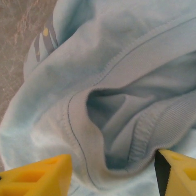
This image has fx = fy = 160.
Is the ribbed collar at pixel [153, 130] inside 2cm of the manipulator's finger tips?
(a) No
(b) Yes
a

